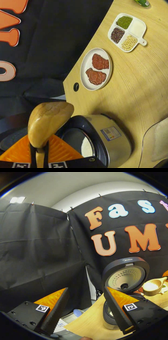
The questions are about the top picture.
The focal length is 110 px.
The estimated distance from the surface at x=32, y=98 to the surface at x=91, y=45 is 77 cm.
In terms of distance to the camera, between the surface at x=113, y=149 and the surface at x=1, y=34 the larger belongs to the surface at x=1, y=34.
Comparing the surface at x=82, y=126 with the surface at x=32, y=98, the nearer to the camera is the surface at x=82, y=126.
